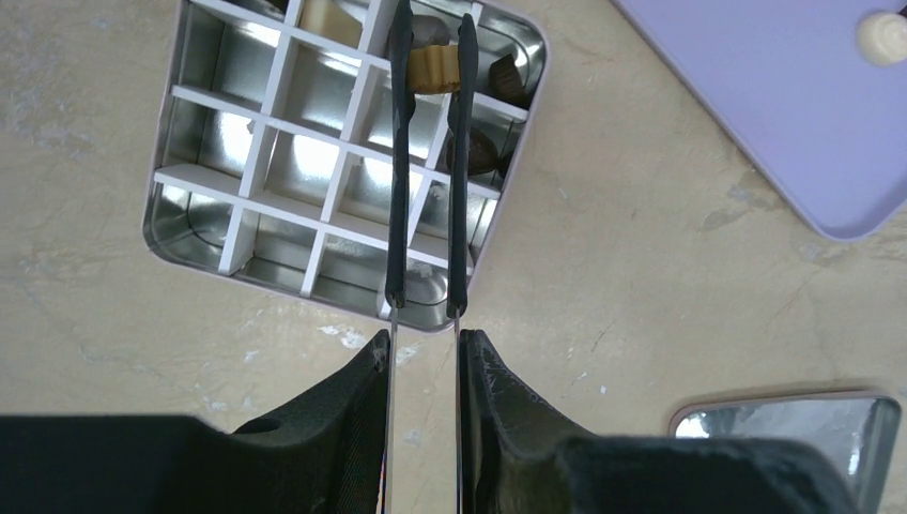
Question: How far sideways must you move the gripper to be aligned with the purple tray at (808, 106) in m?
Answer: 0.243 right

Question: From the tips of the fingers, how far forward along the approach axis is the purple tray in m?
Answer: 0.203

